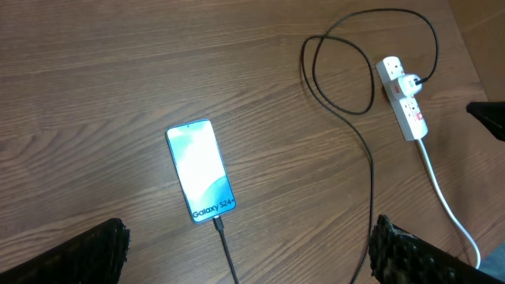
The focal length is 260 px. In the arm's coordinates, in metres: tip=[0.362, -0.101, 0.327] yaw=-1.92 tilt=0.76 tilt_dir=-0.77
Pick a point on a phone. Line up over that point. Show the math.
Phone: at (192, 140)
Going straight down, the gripper lands at: (173, 207)
Gap right in the picture ≈ 0.021 m
Gap up in the picture ≈ 0.107 m
Picture right, in the arm's axes = (cos(yaw), sin(yaw)) = (cos(-1.92), sin(-1.92)) = (-0.342, -0.940)
Picture up, in the arm's axes = (-sin(yaw), cos(yaw)) = (0.940, -0.342)
Move = gap right × picture right + gap up × picture up = 0.021 × (-0.342, -0.940) + 0.107 × (0.940, -0.342) = (0.093, -0.056) m
Target = tip + move = (0.362, -0.101) + (0.093, -0.056) = (0.455, -0.157) m
Length of the move = √(0.093² + (-0.056)²) = 0.109 m
Lined up before the move (within 0.02 m)? 0.109 ≥ 0.02, so no
